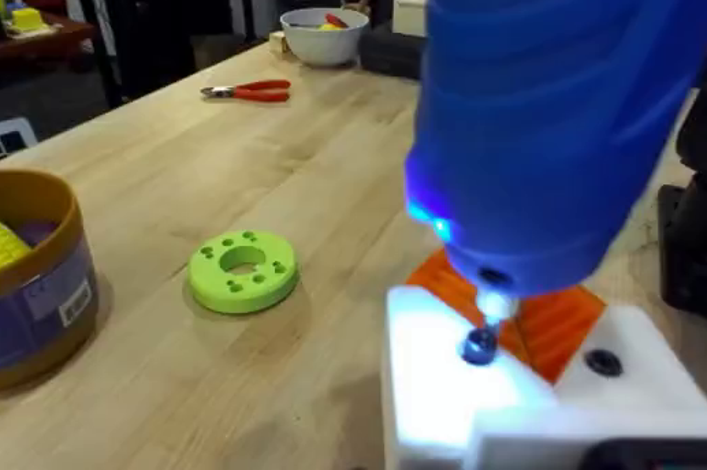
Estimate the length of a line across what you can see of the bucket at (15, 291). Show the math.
Real span ≈ 15.6 cm
Edge pixels: (15, 170), (15, 385)
Span in pixels = 385 − 170 = 215 px
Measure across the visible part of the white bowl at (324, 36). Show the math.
Real span ≈ 12.4 cm
Edge pixels: (285, 37), (358, 37)
Span in pixels = 358 − 285 = 73 px
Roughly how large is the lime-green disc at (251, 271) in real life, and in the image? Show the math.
Real span ≈ 8.8 cm
Edge pixels: (188, 271), (298, 271)
Span in pixels = 298 − 188 = 110 px
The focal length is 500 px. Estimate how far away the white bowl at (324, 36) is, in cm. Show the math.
Depth = focal length × real span ÷ span in pixels = 500 × 12.4 ÷ 73 = 84.9 cm
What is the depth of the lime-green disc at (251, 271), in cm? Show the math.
Depth = focal length × real span ÷ span in pixels = 500 × 8.8 ÷ 110 = 40.0 cm
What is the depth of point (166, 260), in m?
0.442
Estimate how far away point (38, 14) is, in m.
1.404
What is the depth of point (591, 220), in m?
0.089
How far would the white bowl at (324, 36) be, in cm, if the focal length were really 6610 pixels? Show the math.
Depth = focal length × real span ÷ span in pixels = 6610 × 12.4 ÷ 73 = 1122.8 cm
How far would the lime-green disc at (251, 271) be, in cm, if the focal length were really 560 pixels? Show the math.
Depth = focal length × real span ÷ span in pixels = 560 × 8.8 ÷ 110 = 44.8 cm
